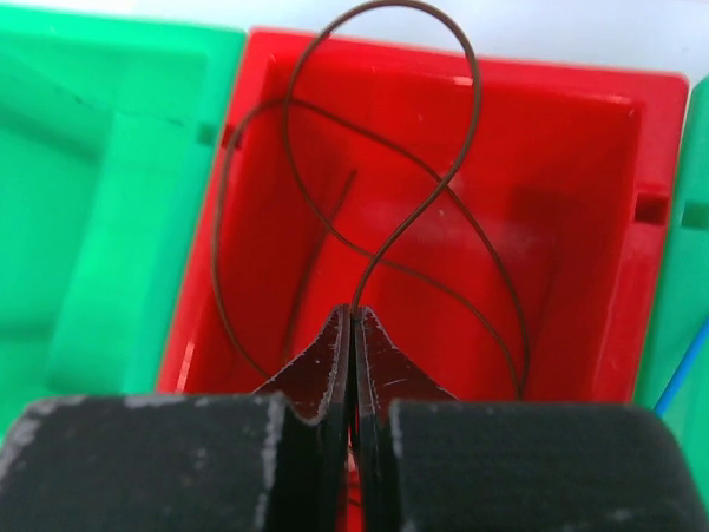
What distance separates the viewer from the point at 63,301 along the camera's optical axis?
0.740 feet

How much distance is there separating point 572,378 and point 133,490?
4.74 inches

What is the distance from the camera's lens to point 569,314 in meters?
0.142

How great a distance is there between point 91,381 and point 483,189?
203mm

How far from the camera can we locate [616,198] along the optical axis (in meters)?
0.117

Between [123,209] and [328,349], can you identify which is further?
[123,209]

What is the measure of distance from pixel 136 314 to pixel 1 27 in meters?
0.126

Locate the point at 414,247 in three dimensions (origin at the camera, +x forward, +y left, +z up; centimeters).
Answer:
(19.6, -2.5, 0.8)

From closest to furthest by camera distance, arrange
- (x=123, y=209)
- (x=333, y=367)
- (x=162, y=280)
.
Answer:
(x=333, y=367) → (x=162, y=280) → (x=123, y=209)

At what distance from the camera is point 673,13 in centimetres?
19.4

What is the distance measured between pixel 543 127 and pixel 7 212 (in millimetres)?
211

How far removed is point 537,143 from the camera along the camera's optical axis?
14.4 cm

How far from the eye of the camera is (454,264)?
0.192 meters

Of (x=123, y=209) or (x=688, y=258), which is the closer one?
(x=688, y=258)

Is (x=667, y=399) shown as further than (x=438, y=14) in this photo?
No

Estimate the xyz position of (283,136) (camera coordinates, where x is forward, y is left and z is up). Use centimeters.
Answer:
(15.0, 2.3, 4.2)

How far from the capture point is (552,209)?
0.177m

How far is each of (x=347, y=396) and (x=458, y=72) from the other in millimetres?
91

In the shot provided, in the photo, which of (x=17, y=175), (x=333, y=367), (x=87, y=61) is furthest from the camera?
(x=17, y=175)

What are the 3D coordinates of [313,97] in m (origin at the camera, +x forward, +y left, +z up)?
(0.147, 0.013, 0.054)

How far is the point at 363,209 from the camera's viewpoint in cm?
20.0

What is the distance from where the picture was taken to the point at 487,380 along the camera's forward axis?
18.5cm

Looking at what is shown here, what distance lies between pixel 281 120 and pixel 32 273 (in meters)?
0.147
